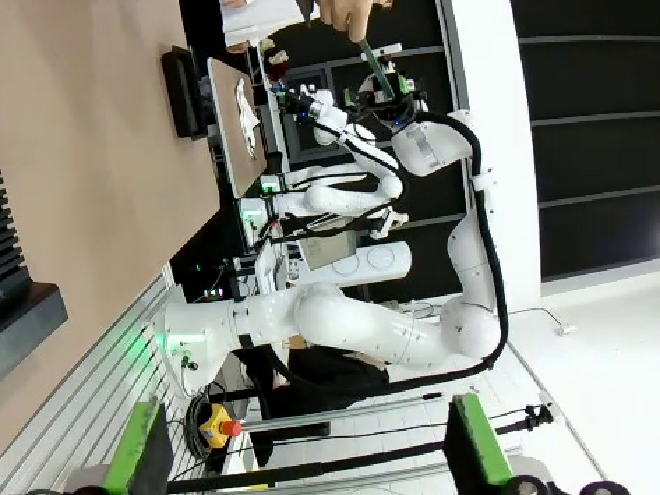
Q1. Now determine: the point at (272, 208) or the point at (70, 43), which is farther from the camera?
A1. the point at (272, 208)

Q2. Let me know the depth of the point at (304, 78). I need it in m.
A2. about 4.8 metres

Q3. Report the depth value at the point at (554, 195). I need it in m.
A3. about 5.1 metres

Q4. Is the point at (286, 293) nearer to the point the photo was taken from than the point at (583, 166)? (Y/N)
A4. Y

